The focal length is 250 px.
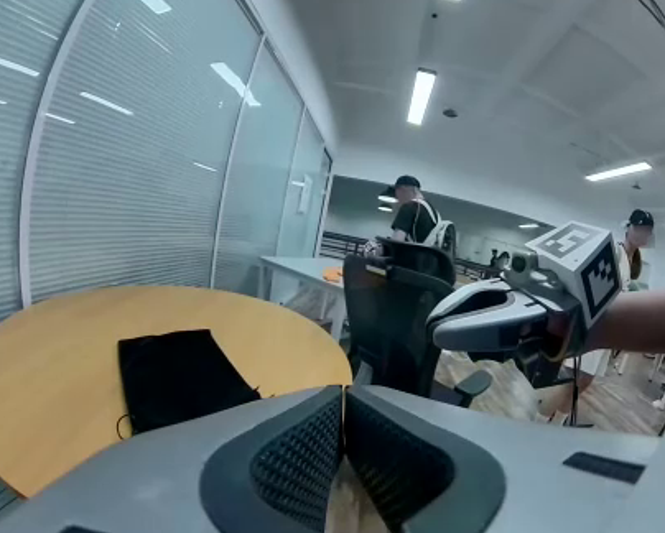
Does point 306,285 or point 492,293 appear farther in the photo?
point 306,285

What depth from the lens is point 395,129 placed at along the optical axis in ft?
13.538

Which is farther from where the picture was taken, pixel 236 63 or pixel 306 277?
pixel 306 277

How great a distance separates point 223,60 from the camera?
42.58 inches

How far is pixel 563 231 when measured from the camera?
0.665 feet

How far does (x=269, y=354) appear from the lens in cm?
62.5

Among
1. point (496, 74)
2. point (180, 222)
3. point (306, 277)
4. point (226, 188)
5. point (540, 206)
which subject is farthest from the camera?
point (540, 206)

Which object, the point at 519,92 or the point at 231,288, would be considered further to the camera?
the point at 519,92

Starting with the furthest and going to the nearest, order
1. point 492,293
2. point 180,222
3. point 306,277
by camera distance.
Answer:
point 306,277 → point 180,222 → point 492,293

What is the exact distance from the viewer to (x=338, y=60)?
2.734 metres

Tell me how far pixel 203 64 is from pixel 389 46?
99.58 inches

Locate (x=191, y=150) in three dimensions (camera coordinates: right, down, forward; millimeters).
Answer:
(-722, -594, 1110)

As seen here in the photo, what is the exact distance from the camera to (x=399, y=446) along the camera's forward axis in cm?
6.9

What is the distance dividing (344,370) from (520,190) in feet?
16.681

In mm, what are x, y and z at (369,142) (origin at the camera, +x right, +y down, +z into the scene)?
(681, -2309, 4289)

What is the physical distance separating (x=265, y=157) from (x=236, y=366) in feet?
5.980

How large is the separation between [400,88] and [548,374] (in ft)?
13.284

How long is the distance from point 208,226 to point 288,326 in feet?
3.125

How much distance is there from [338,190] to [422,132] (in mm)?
1966

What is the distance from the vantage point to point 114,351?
44.7 cm

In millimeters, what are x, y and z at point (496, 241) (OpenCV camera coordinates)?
(3410, -532, 4604)

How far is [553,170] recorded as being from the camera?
11.678 feet

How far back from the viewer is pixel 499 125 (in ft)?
11.009
